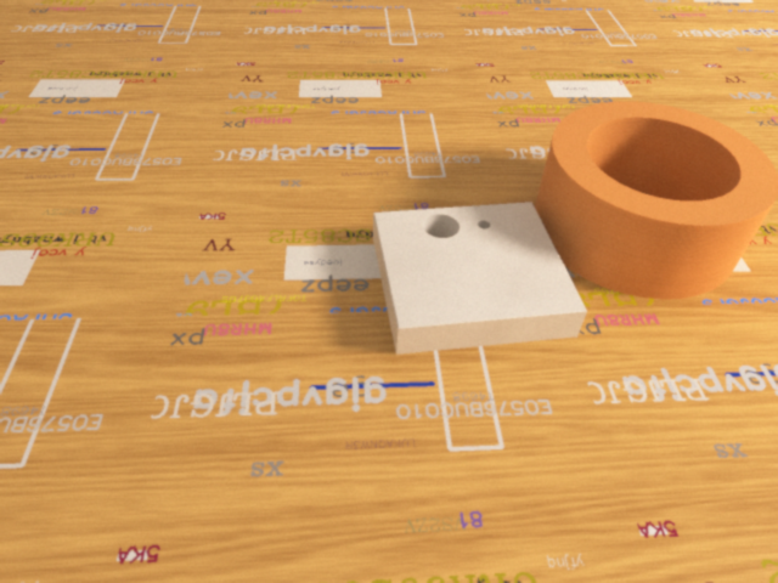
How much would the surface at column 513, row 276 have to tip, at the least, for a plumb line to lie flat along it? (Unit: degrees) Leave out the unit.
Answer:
90
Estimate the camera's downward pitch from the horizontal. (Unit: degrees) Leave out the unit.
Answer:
46
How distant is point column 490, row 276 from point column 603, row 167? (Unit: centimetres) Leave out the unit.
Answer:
12
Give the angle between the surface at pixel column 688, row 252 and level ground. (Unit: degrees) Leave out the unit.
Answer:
90
